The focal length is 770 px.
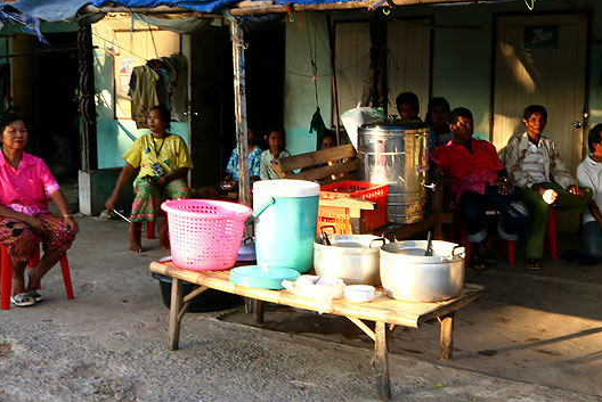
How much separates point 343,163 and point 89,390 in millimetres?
2673

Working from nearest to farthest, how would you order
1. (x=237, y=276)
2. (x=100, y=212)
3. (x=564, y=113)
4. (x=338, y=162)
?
1. (x=237, y=276)
2. (x=338, y=162)
3. (x=564, y=113)
4. (x=100, y=212)

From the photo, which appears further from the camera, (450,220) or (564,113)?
(564,113)

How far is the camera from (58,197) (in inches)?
235

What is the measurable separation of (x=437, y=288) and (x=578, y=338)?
1676 mm

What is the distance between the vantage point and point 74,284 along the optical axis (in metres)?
6.54

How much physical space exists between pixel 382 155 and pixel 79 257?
333 centimetres

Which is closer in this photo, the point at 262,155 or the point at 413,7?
the point at 262,155

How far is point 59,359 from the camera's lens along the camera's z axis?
482 centimetres

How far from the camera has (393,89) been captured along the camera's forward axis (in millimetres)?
8772

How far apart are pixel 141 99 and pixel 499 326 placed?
589 centimetres

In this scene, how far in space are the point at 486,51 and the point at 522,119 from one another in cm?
87

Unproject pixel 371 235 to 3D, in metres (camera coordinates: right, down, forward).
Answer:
(0.44, 0.22, 4.88)

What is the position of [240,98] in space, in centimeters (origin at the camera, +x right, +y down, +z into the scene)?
(-44, -75, 567)

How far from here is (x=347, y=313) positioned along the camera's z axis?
13.2 ft

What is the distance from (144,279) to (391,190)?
2329 mm

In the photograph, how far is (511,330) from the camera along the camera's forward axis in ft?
17.2

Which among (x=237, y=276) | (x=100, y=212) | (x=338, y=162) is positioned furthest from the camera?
(x=100, y=212)

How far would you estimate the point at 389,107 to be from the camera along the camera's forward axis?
28.5 feet

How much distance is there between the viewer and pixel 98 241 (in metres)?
8.14

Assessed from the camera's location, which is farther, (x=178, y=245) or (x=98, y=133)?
(x=98, y=133)

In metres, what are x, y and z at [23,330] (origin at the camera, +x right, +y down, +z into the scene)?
(-1.86, 0.87, 5.35)

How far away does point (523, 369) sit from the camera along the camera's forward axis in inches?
180
